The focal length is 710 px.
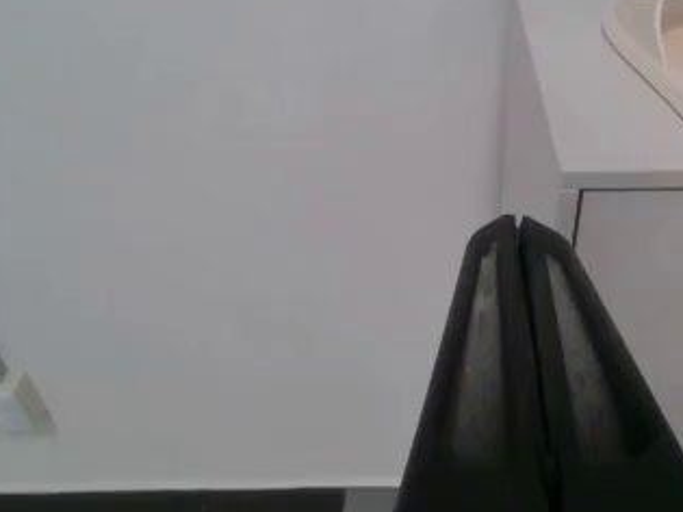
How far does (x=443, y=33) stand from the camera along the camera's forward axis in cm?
48.5

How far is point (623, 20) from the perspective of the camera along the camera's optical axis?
34.1cm

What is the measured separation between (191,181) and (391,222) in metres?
0.159

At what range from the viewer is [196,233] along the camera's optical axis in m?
0.608

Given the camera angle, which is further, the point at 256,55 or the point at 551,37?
the point at 256,55

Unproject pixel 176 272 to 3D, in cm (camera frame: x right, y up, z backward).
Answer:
(-13.9, -1.5, -63.6)

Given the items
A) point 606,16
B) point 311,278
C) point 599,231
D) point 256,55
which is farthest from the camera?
point 311,278

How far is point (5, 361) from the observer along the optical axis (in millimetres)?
722

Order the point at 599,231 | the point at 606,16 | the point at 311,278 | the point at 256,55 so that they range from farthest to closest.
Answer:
the point at 311,278, the point at 256,55, the point at 606,16, the point at 599,231

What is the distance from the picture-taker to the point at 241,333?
2.219ft

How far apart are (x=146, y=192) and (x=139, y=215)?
0.026 m

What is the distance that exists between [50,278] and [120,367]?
0.116 meters

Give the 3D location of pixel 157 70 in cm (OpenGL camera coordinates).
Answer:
(-12.6, 12.9, -52.2)

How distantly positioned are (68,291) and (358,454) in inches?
13.49

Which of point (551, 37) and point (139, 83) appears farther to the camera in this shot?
point (139, 83)

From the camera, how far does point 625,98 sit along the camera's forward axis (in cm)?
30.1

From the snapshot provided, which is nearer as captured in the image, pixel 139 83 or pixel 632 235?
pixel 632 235

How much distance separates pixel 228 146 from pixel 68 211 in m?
0.149

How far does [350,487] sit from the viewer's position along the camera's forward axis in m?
0.819

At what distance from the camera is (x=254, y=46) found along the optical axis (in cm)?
50.5

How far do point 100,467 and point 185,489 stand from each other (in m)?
0.094

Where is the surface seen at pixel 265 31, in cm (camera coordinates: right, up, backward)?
(-5.0, 15.3, -49.8)

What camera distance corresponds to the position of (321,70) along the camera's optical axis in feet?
1.673
